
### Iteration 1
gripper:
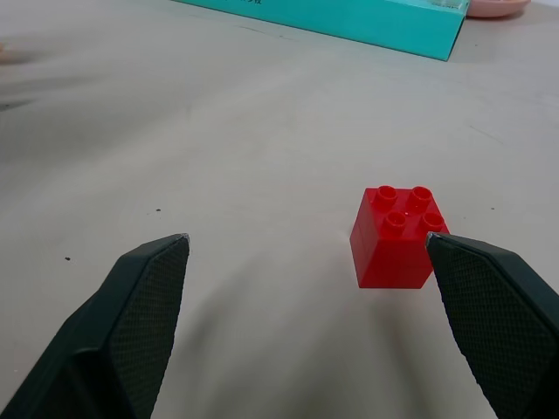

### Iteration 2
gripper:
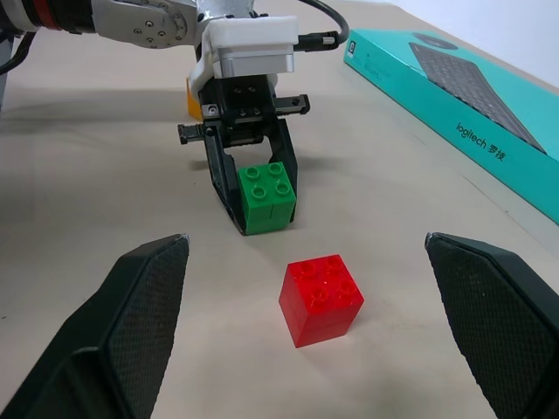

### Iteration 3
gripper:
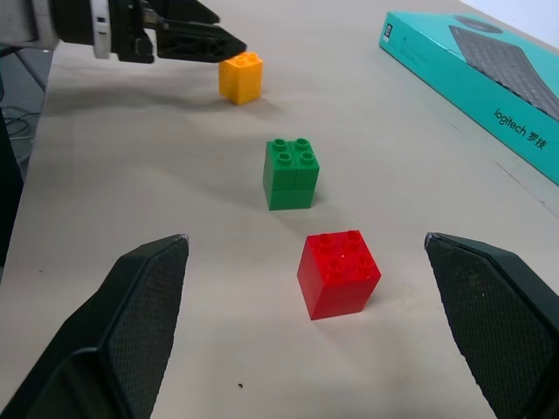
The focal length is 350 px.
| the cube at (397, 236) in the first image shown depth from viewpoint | 13.0 centimeters. |
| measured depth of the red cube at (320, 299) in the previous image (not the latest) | 15.6 centimeters. |
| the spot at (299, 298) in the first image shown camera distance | 14.6 centimeters. |
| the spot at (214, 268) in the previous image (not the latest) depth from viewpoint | 21.4 centimeters. |
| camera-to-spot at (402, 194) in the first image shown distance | 14.7 centimeters. |
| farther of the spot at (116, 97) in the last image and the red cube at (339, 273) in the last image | The spot at (116, 97) in the last image. |
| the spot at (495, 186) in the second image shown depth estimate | 32.4 centimeters. |
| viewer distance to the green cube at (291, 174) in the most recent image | 21.6 centimeters. |
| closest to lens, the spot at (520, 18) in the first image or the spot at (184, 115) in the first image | The spot at (184, 115) in the first image. |
